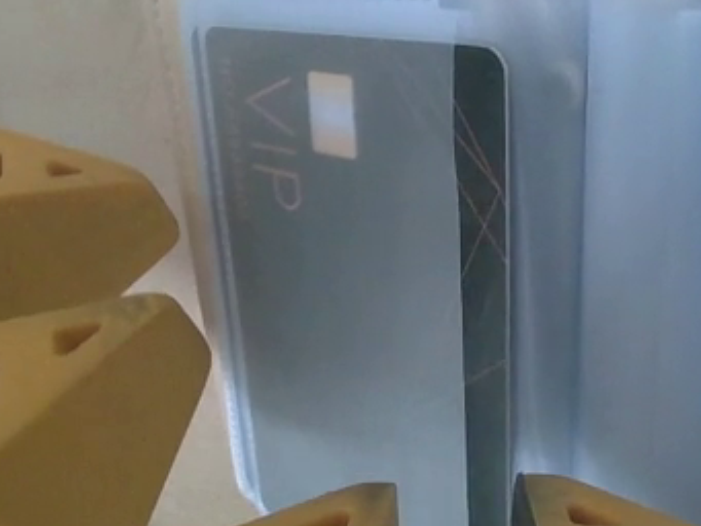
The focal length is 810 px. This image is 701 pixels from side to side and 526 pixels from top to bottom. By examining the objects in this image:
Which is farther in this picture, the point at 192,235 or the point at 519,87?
the point at 192,235

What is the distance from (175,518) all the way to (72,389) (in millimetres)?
130

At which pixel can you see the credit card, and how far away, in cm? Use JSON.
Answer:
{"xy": [348, 350], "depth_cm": 12.0}

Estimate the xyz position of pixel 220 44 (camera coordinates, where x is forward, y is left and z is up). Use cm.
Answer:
(12.0, 1.9, 3.2)

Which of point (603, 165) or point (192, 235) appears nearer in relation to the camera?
point (603, 165)

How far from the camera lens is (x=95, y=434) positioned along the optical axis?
106mm

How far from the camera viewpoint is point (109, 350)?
0.107 metres

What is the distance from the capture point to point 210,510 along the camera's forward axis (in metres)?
0.204

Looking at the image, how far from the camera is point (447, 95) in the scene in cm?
9.2

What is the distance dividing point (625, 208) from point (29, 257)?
0.101 m

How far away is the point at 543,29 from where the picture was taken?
0.083 meters

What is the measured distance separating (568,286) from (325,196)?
0.037 m

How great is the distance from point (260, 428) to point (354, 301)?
4.3 centimetres

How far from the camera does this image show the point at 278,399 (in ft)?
0.455

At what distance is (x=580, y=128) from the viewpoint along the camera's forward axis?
0.084 m

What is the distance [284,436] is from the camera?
0.141 m

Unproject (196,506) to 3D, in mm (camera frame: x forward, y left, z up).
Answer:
(209, 37, -60)
